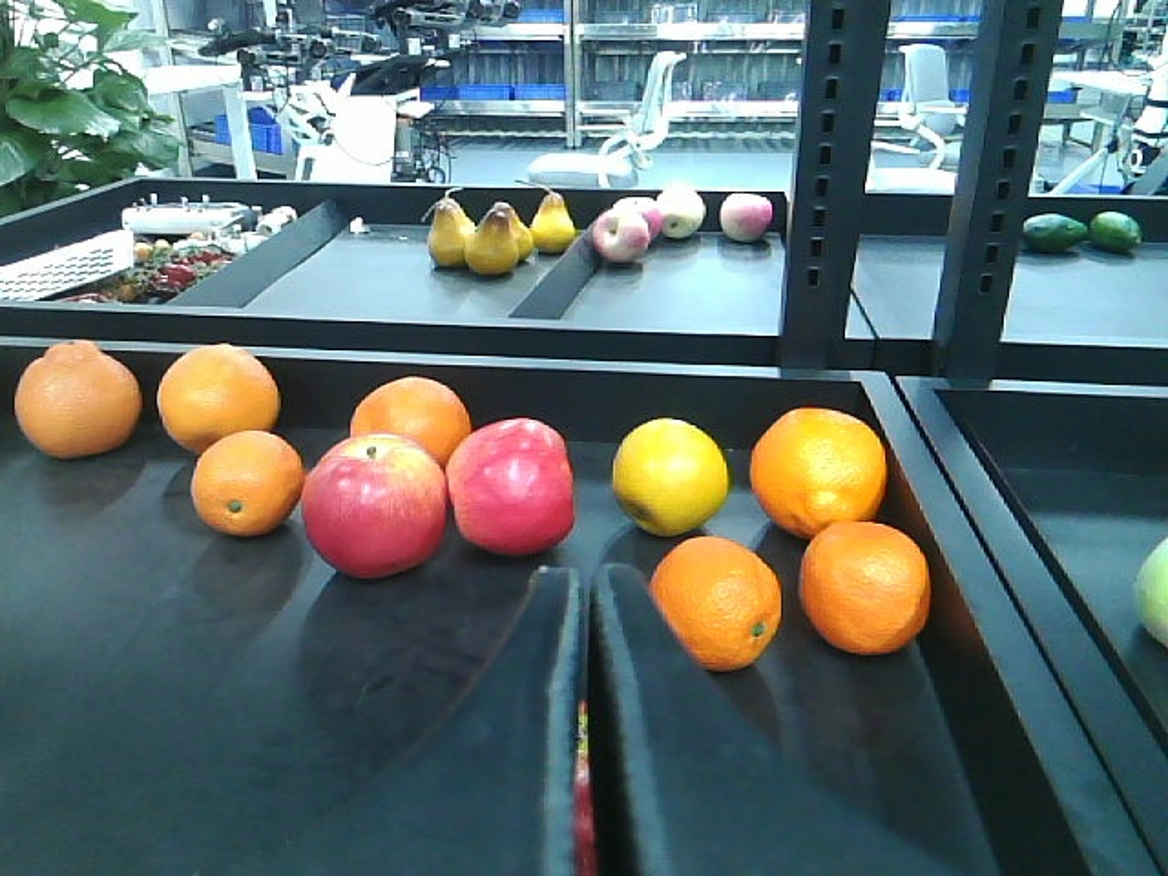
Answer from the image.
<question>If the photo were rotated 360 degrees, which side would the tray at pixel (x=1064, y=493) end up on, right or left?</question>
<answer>Right.</answer>
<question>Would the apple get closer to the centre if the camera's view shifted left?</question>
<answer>Yes.</answer>
